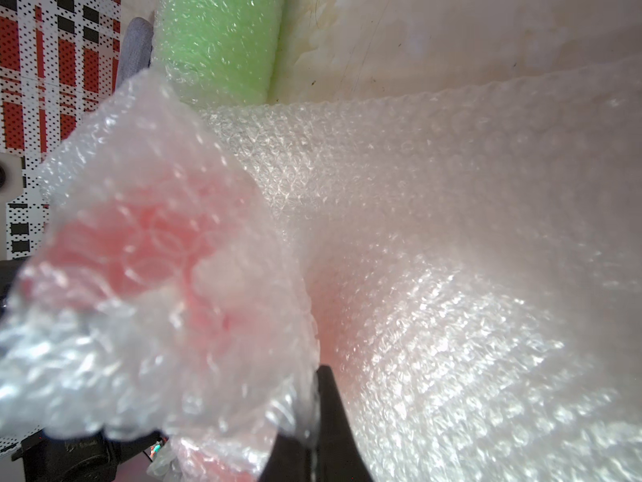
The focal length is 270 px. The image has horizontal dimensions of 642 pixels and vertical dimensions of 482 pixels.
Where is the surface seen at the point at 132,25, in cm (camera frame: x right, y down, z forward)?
(-25.7, -27.3, 35.1)

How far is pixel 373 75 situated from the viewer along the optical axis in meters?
0.181

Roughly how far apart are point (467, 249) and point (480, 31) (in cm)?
10.8

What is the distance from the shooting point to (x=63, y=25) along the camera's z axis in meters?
0.453

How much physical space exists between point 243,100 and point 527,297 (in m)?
0.221

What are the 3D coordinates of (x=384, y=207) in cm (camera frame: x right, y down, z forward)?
(4.0, -2.0, 17.4)

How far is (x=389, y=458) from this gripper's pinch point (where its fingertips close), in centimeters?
12.4

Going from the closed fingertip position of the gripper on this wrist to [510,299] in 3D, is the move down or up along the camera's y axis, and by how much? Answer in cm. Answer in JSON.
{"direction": "up", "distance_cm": 2.3}

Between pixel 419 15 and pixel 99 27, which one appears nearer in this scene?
pixel 419 15

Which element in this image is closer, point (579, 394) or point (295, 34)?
point (579, 394)

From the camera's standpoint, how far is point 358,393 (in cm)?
18.9

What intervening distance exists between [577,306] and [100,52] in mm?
754

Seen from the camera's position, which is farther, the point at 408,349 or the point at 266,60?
the point at 266,60

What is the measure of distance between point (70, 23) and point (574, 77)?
2.359 ft

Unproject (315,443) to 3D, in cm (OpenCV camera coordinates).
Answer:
(-0.1, 4.6, 6.6)

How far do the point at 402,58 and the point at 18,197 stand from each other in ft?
2.225

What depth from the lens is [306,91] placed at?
21.5cm

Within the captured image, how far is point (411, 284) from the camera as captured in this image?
0.158m

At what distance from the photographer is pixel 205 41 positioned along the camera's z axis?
183 mm

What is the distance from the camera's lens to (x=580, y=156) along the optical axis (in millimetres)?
124

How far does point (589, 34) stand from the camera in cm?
12.2

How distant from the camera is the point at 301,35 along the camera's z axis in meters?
0.217

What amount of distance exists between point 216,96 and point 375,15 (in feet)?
0.404

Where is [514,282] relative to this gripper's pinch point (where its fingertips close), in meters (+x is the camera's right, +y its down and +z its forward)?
(0.096, -0.031, 0.038)

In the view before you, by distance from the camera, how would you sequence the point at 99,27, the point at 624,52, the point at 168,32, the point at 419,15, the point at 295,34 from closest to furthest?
the point at 624,52 → the point at 419,15 → the point at 168,32 → the point at 295,34 → the point at 99,27

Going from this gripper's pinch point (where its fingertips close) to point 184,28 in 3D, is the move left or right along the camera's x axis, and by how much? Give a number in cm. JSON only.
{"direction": "left", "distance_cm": 9.3}

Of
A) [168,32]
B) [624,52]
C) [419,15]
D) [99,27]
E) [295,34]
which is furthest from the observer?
[99,27]
